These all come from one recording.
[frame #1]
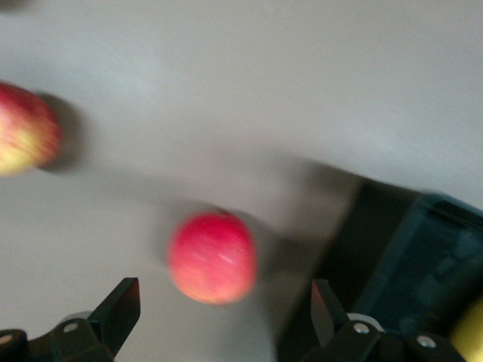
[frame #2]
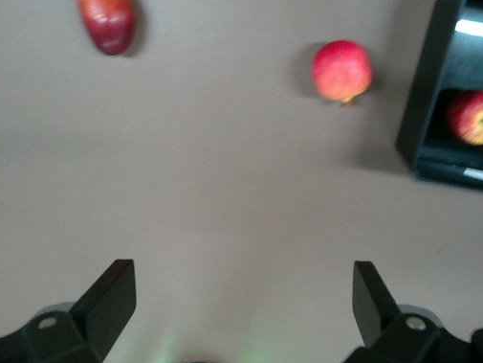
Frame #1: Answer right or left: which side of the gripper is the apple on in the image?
Left.
